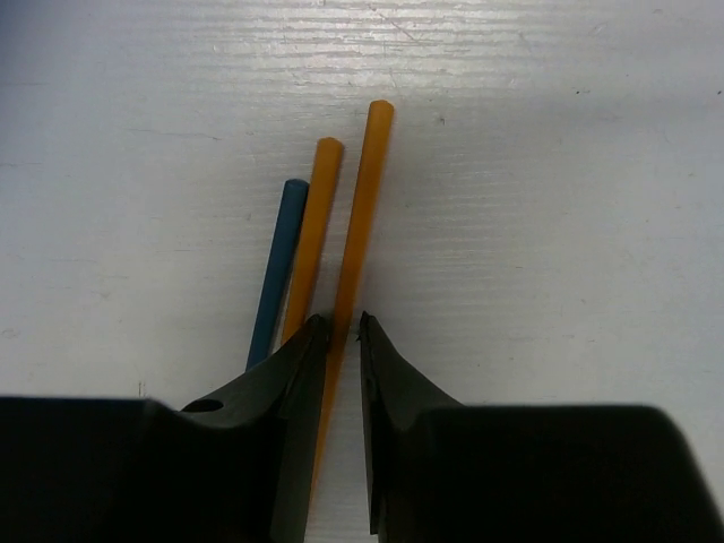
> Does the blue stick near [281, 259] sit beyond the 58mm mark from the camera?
Yes
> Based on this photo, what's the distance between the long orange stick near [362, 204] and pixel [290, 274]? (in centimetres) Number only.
3.3
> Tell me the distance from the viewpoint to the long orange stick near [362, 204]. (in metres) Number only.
0.135
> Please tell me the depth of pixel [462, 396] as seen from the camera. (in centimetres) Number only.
15.9
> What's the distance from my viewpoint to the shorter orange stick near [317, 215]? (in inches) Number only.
5.4
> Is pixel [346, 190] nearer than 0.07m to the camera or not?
No
